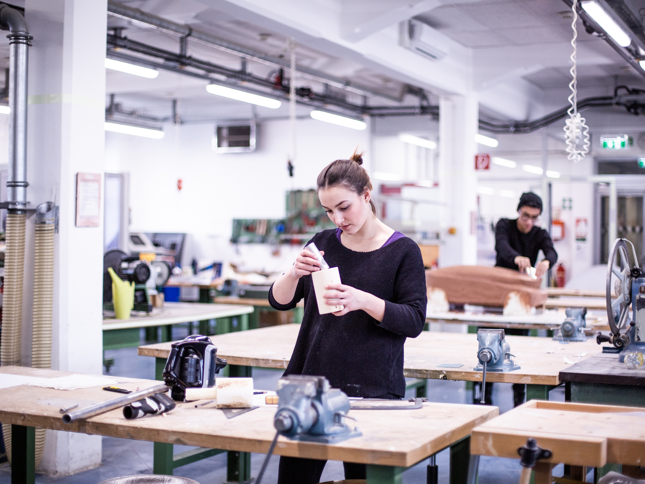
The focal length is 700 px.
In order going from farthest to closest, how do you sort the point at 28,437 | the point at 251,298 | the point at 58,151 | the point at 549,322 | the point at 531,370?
the point at 251,298, the point at 549,322, the point at 58,151, the point at 531,370, the point at 28,437

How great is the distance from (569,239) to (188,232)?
7107 millimetres

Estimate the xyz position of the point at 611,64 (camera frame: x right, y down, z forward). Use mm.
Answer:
(4014, -2464, 9589)

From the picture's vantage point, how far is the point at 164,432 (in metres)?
1.89

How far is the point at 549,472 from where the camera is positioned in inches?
68.4

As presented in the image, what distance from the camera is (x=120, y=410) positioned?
6.94ft

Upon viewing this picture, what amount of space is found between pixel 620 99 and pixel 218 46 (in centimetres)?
649

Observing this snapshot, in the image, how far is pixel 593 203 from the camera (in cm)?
1229

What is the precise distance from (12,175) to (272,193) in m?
9.00

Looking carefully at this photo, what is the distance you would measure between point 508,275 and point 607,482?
11.1 feet

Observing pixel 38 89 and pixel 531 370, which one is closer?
pixel 531 370

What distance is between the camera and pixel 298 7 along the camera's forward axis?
5904mm

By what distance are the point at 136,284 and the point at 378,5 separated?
10.7 feet

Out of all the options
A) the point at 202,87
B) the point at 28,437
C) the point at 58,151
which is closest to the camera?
the point at 28,437

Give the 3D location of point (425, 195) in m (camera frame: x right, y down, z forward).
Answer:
(1.81, -0.81, 12.27)

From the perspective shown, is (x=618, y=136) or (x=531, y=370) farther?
(x=618, y=136)

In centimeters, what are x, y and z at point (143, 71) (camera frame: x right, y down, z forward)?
(-192, -183, 753)

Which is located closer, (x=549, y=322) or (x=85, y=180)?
(x=85, y=180)

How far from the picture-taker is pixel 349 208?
2.18 m

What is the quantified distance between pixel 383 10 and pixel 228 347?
3857mm

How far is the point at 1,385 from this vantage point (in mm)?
2529

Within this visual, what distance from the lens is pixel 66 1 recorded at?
394cm

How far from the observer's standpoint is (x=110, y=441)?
4734mm
